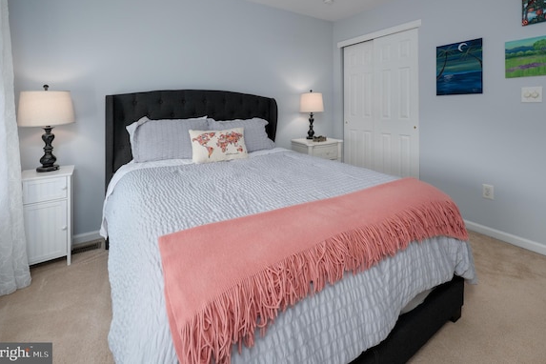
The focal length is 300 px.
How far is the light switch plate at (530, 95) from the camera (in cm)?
237.5
